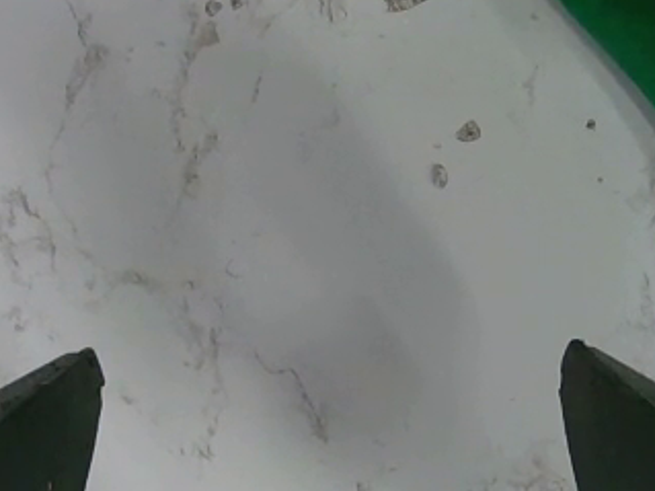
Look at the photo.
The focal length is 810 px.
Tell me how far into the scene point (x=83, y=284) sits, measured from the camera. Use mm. about 203mm
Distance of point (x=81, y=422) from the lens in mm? about 137mm
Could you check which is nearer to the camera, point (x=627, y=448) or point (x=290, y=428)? point (x=627, y=448)
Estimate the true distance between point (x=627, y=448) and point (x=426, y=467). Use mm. about 97mm
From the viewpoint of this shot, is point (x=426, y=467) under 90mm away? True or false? false
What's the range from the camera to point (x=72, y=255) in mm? about 202mm
